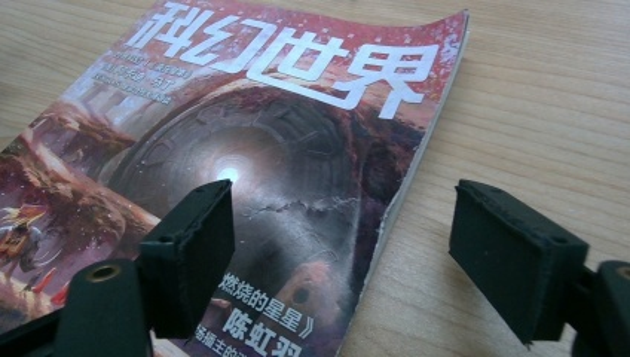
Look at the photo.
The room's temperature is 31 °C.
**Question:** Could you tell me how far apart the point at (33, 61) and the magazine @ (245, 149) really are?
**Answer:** The magazine @ (245, 149) lies at a distance from the point at (33, 61) of about 183 millimetres.

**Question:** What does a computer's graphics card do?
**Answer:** It processes and produces the images that are shown on the computer's screen.

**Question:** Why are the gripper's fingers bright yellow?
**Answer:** They aren't yellow; the gripper's fingers are black.

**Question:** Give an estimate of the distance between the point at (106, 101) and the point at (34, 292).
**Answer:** The Euclidean distance from the point at (106, 101) to the point at (34, 292) measures 96 millimetres.

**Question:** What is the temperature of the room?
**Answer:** 31 °C

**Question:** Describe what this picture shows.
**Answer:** A magazine with a colourful illustrated cover and large Chinese characters lies on a light wooden surface, with two black gripper fingers in the foreground.

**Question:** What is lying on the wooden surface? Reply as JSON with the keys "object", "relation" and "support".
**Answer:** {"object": "magazine", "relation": "on", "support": "wooden surface"}

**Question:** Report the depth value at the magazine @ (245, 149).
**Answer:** Seen from the camera, the magazine @ (245, 149) lies at a depth of 139 millimetres.

